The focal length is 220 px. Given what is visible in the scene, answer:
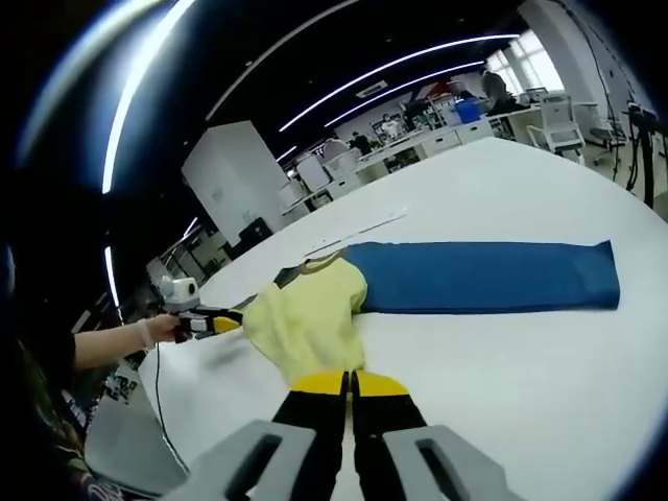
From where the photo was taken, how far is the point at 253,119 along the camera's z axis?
3051mm

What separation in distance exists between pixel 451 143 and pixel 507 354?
2270 mm

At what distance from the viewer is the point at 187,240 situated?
188.74 inches

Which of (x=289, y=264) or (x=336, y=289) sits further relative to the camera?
(x=289, y=264)

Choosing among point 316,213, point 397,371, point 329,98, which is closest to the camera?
point 397,371

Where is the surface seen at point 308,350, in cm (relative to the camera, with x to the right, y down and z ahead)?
(-4.1, 8.7, 21.9)

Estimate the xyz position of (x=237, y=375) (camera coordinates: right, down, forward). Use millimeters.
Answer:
(-176, 173, 292)

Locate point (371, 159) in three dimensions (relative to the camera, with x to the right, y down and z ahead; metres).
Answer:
(0.294, -1.326, 2.448)

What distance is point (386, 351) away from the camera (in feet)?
0.66

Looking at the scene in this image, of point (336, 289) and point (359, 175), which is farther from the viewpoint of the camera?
point (359, 175)

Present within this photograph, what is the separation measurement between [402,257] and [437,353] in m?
0.18

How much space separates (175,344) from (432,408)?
0.96 meters

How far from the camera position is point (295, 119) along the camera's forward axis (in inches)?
157.96

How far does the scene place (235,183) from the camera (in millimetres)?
2557

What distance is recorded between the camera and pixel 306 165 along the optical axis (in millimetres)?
2353

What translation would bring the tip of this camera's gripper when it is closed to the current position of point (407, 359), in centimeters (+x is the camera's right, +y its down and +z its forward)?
(4.3, 2.7, 5.2)

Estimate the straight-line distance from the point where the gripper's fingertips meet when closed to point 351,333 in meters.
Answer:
0.10

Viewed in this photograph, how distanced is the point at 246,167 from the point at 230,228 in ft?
3.06

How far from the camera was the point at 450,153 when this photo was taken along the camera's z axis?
0.76 meters

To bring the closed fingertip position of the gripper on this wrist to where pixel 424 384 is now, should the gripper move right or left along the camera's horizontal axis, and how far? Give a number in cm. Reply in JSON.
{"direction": "right", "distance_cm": 5.0}

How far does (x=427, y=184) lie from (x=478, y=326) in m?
0.50

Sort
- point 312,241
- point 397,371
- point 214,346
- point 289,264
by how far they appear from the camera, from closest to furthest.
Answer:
point 397,371
point 214,346
point 289,264
point 312,241

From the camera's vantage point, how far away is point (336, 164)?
88.95 inches

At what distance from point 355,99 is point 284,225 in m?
4.53

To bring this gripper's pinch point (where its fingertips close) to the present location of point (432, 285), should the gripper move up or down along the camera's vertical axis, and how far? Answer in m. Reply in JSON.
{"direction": "up", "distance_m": 0.035}

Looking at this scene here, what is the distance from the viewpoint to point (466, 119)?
172.2cm

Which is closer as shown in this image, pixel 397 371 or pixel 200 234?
pixel 397 371
